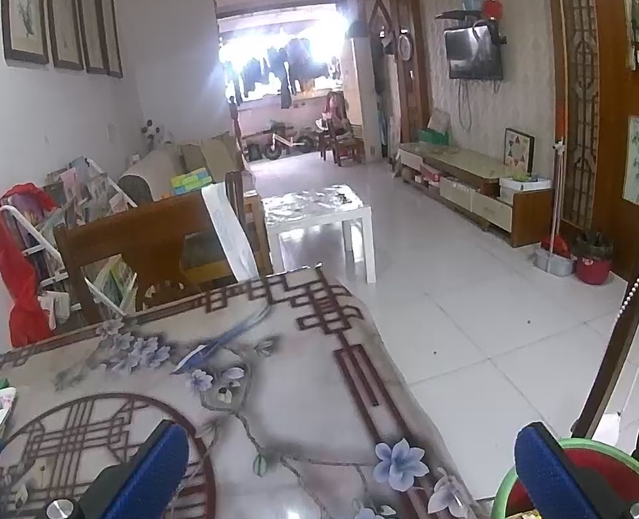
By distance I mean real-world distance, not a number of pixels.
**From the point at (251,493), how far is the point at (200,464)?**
8 cm.

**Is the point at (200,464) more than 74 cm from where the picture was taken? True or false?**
False.

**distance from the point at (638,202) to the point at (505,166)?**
118 cm.

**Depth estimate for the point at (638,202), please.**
168 cm.

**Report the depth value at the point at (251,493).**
36 cm.

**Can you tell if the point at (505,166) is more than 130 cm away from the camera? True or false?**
True.

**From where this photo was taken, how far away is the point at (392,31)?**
402 cm.

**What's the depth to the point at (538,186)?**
230 cm.

